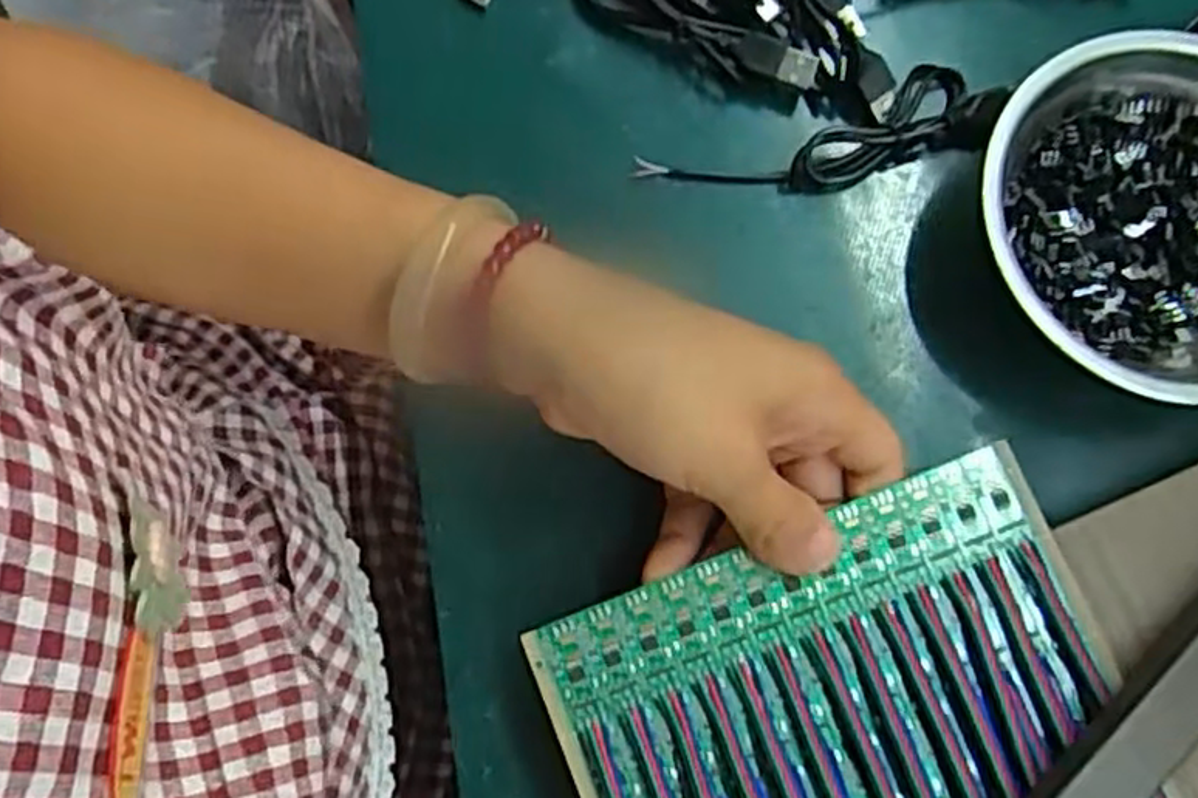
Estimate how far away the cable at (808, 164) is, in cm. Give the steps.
Edge pixels: (633, 175), (1009, 88)
True size ≈ 14.2 cm
Apparent size = sqrt((1009 - 633)^2 + (175 - 88)^2) = 386 px
Focal length ≈ 1000 px
Depth = focal length * true size / apparent size = 1000 * 14.2 / 386 = 36.8 cm
